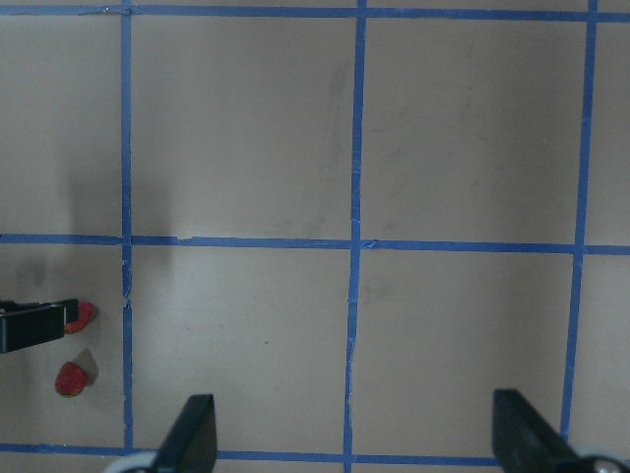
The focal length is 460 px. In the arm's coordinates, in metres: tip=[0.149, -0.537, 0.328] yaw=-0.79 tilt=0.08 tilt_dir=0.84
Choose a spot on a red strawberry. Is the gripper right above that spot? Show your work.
Red strawberry: pixel (71, 381)
Where the gripper would land: (333, 286)
Gap right in the image ≈ -0.273 m
Gap up in the image ≈ -0.090 m
Image right, in the arm's axes = (cos(yaw), sin(yaw)) = (cos(-0.79), sin(-0.79)) = (0.704, -0.710)
Image up, in the arm's axes = (-sin(yaw), cos(yaw)) = (0.710, 0.704)
Move = gap right * image right + gap up * image up = -0.273 * (0.704, -0.710) + (-0.090) * (0.710, 0.704) = (-0.256, 0.130) m
Target = tip + move = (0.149, -0.537) + (-0.256, 0.130) = (-0.107, -0.407) m
Length of the move = sqrt((-0.256)^2 + 0.130^2) = 0.287 m
Lined up (within 0.02 m)? 0.287 >= 0.02, so no
